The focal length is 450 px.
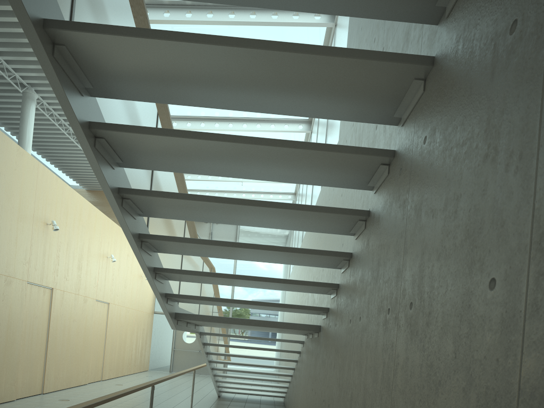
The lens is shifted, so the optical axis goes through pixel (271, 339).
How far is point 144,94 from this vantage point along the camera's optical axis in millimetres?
2145

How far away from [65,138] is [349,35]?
7551mm

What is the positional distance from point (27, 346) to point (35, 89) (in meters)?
4.38

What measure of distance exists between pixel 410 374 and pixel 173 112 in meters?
9.51

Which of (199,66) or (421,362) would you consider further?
(199,66)

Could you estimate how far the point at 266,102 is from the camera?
83.5 inches

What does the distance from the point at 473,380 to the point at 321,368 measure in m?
3.13

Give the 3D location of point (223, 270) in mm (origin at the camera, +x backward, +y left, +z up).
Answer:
(-16497, 1757, 2521)

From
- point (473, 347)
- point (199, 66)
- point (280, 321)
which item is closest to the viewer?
point (473, 347)

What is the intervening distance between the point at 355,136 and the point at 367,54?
1869 mm

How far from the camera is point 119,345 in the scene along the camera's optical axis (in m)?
12.9

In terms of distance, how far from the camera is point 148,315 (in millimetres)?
15684

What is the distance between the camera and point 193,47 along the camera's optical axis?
1764 mm

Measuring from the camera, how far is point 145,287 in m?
15.0

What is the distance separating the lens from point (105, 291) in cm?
1143

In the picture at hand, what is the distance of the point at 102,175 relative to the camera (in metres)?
2.46

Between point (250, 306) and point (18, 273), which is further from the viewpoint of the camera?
point (18, 273)

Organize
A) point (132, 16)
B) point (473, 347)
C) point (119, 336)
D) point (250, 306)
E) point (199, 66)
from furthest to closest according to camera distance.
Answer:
point (119, 336) > point (250, 306) > point (132, 16) > point (199, 66) > point (473, 347)

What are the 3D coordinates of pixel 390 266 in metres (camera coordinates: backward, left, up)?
(-2.13, -0.56, 0.34)

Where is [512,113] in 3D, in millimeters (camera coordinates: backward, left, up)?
(-1109, -591, 555)

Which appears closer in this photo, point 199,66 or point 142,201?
point 199,66

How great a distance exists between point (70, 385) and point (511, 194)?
10119 millimetres

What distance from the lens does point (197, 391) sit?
11.4 meters
